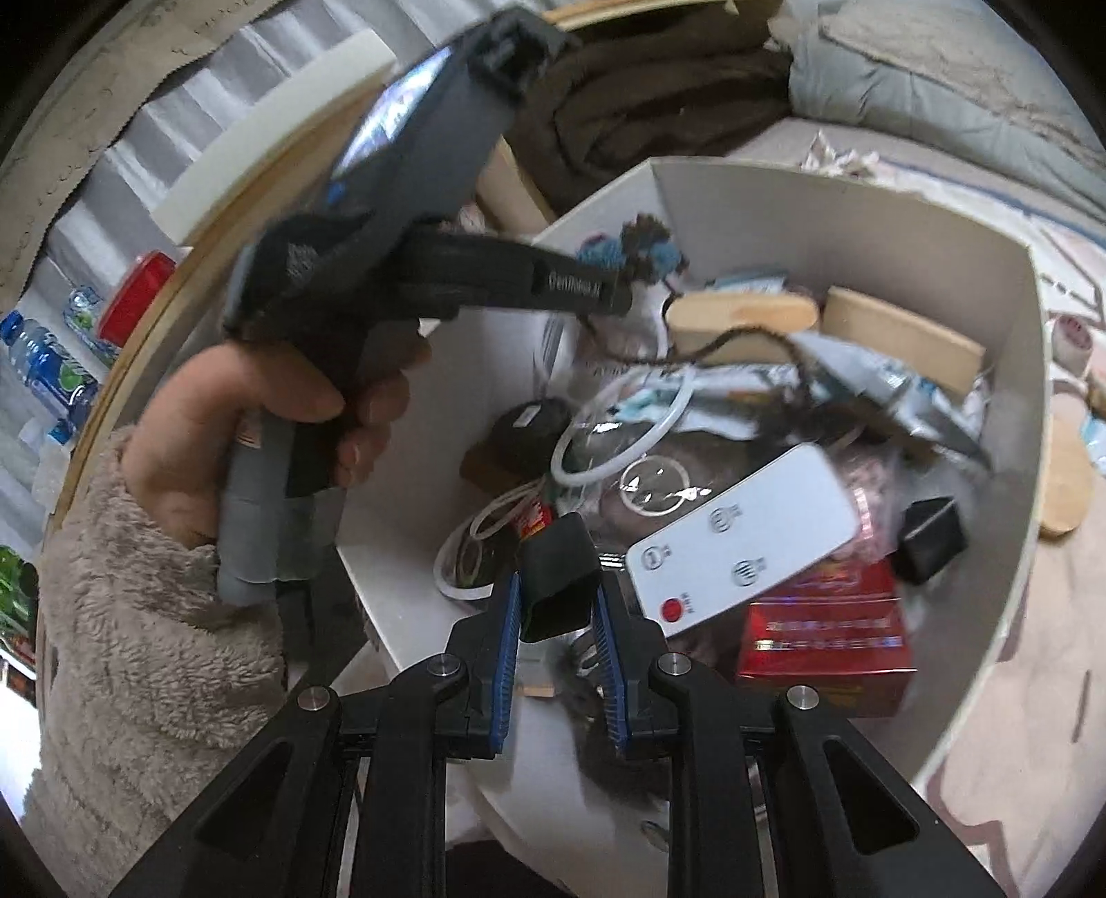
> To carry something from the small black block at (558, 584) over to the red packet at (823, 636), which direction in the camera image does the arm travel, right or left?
right
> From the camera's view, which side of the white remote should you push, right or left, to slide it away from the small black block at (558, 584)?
left
